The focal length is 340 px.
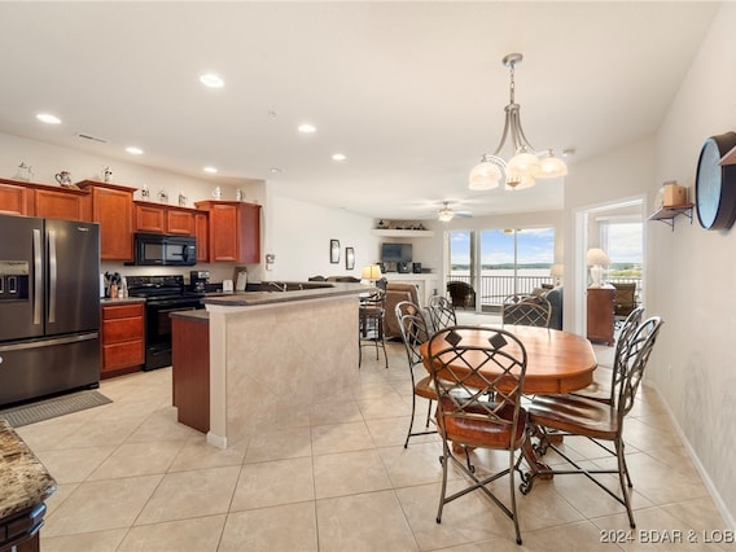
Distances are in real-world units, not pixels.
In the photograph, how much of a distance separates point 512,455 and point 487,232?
8.57 meters

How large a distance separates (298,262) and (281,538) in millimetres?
5628

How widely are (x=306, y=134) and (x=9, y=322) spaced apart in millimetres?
3221

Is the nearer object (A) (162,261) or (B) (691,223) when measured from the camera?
(B) (691,223)

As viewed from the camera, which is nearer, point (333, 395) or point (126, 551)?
point (126, 551)

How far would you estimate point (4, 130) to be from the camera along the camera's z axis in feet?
11.6

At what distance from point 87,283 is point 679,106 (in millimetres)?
5628

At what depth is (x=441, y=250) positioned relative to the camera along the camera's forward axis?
394 inches

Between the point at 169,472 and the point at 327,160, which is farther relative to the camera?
the point at 327,160

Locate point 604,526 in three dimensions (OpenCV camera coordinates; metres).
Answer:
(1.16, 1.23, 1.66)

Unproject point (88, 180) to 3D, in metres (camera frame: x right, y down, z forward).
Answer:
(-3.23, -1.10, 3.98)

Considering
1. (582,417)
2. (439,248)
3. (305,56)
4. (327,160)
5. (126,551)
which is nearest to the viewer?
(126,551)

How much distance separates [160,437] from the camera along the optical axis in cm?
257

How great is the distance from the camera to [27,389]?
317 centimetres

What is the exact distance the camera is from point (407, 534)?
5.32 ft

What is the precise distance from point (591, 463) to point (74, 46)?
4.23m

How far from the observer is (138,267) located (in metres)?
4.63

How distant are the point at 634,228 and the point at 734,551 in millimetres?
7614

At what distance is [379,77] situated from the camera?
248 centimetres

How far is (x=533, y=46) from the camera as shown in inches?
83.3

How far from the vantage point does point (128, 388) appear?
3654 mm

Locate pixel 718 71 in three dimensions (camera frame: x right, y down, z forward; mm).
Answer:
(2002, -1164, 1928)

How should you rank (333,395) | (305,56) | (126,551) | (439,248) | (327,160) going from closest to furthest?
1. (126,551)
2. (305,56)
3. (333,395)
4. (327,160)
5. (439,248)
